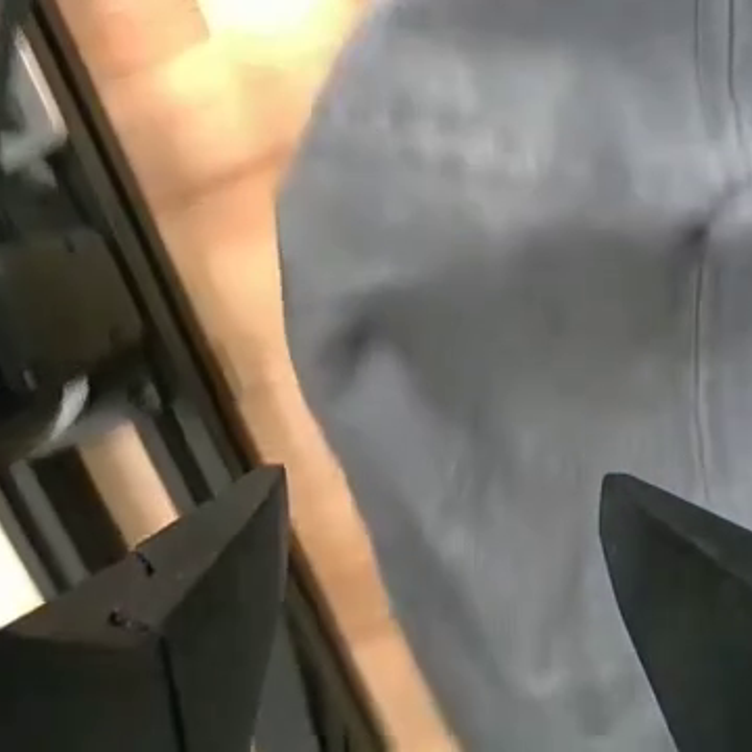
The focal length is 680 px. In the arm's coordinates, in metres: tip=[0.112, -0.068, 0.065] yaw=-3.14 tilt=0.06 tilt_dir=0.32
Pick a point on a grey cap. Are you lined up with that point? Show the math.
Grey cap: at (665, 218)
Going straight down, the gripper lands at: (446, 361)
Error right in the picture: about 0.049 m
Error up in the picture: about 0.037 m
Picture right, in the arm's axes = (cos(yaw), sin(yaw)) = (cos(-3.14), sin(-3.14)) = (-1.000, -0.002)
Picture up, in the arm's axes = (-sin(yaw), cos(yaw)) = (0.002, -1.000)
Move = error right * picture right + error up * picture up = 0.049 * (-1.000, -0.002) + 0.037 * (0.002, -1.000) = (-0.049, -0.037) m
New position = tip + move = (0.112, -0.068) + (-0.049, -0.037) = (0.063, -0.105) m
Length of the move = sqrt((-0.049)^2 + (-0.037)^2) = 0.061 m
Lined up (within 0.02 m)? 0.061 >= 0.02, so no
